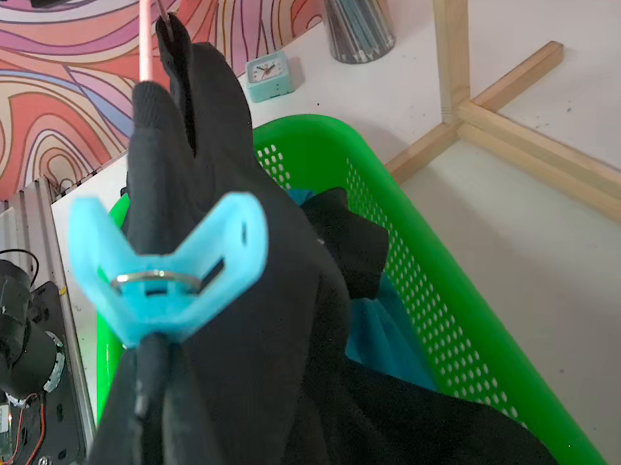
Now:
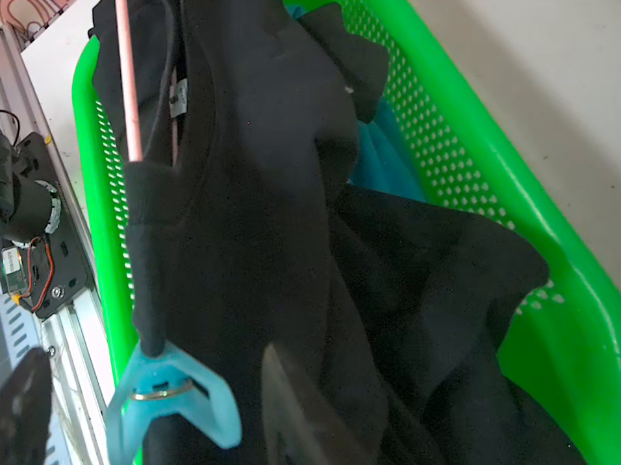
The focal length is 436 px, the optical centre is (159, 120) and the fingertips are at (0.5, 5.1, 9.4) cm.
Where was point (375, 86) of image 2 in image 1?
[376, 261]
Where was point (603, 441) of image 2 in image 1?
out of view
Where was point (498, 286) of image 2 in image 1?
out of view
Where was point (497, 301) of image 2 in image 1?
out of view
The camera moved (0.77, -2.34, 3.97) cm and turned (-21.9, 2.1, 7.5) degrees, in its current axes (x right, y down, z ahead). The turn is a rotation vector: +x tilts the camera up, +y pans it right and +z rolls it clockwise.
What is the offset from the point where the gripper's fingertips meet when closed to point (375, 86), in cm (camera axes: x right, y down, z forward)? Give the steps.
Same point in image 1: (376, 261)
Lens distortion: small, but non-square pixels can throw off triangulation
Depth by eye ~ 26.1 cm
Right of the camera ~ 13.0 cm
Down from the camera ~ -1.9 cm
From the fingertips = (right, down, depth) - fingertips = (13.0, -1.9, 26.1) - (0.5, 5.1, 9.4) = (12.5, -7.0, 16.7) cm
Would the fingertips close on that exact spot? no
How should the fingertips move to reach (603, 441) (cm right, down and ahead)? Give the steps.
Same point in image 1: out of view, so can't triangulate
Depth by eye ~ 18.5 cm
Right of the camera ~ 18.9 cm
Down from the camera ~ 12.7 cm
From the fingertips = (right, down, depth) - fingertips = (18.9, 12.7, 18.5) - (0.5, 5.1, 9.4) = (18.4, 7.6, 9.1) cm
Would the fingertips close on that exact spot? no
